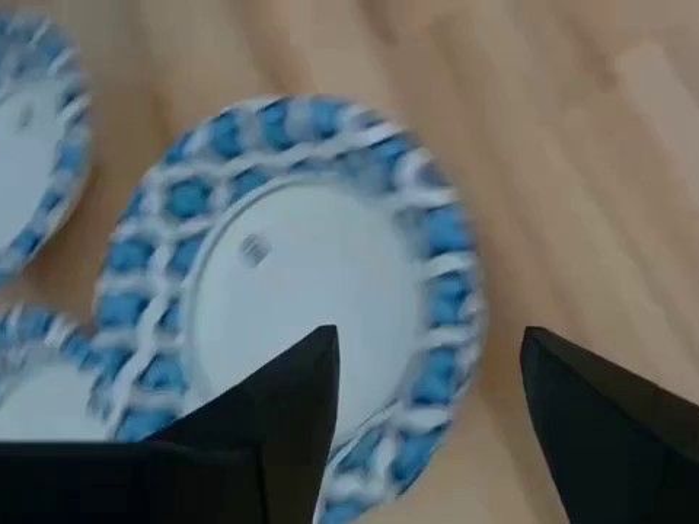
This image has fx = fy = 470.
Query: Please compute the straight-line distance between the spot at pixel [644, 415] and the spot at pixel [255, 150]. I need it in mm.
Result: The distance is about 204 millimeters.
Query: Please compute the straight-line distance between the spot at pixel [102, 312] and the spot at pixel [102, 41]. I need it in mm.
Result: The distance is about 214 millimeters.
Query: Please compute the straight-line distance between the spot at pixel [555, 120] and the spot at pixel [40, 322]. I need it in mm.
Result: The distance is about 311 millimeters.
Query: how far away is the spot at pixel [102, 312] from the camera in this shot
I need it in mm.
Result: It's about 232 millimeters away.
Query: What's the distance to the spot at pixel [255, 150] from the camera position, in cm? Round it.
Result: Approximately 23 centimeters.
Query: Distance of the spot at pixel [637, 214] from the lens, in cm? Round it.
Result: Looks like 20 centimeters.
